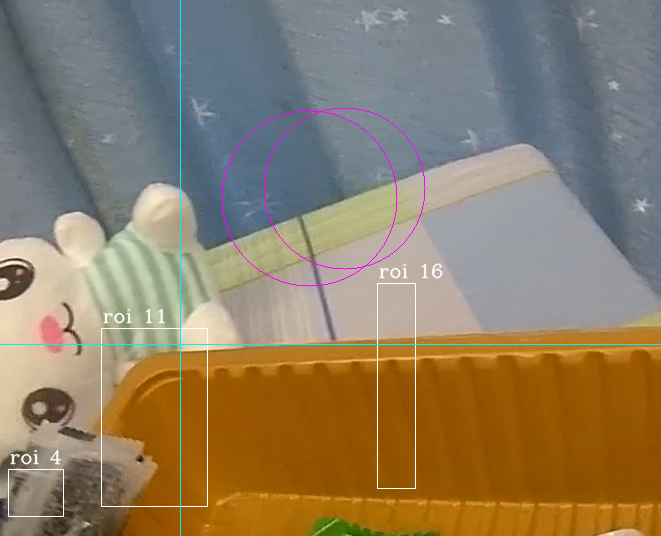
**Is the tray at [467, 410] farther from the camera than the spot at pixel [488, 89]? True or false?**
false

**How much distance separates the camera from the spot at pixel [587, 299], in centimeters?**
36cm

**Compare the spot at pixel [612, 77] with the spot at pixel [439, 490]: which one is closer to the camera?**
the spot at pixel [439, 490]

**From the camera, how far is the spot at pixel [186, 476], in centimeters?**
32cm

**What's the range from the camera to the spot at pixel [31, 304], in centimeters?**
37cm

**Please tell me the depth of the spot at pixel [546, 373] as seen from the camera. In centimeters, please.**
24cm

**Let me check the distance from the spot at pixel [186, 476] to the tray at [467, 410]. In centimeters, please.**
13cm

